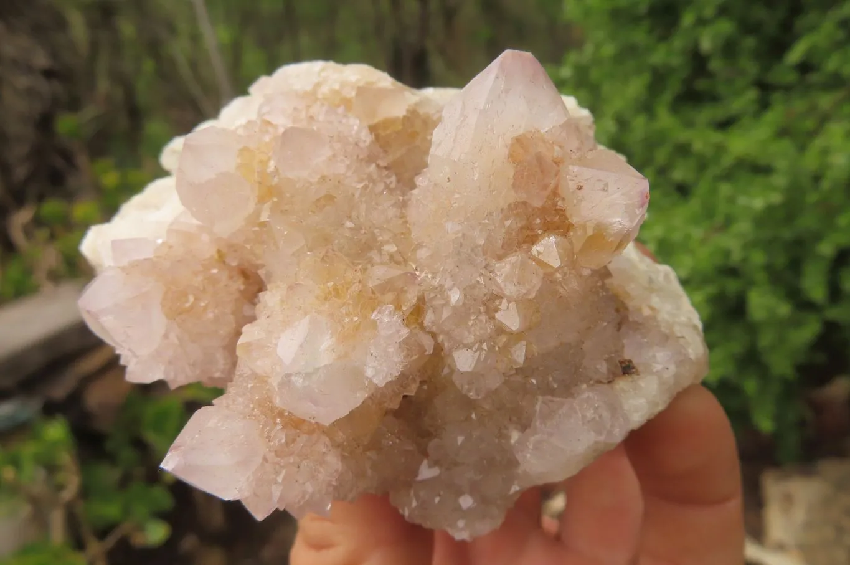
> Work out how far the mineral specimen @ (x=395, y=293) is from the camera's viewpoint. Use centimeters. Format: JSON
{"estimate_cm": 11.8}
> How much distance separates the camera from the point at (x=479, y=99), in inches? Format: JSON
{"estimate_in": 4.5}
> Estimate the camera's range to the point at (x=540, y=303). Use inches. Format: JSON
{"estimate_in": 4.6}
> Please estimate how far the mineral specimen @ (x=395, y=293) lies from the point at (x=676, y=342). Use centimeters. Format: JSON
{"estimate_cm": 4.7}
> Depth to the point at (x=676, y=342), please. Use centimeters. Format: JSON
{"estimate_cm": 13.3}
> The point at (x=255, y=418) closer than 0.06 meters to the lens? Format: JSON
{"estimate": false}
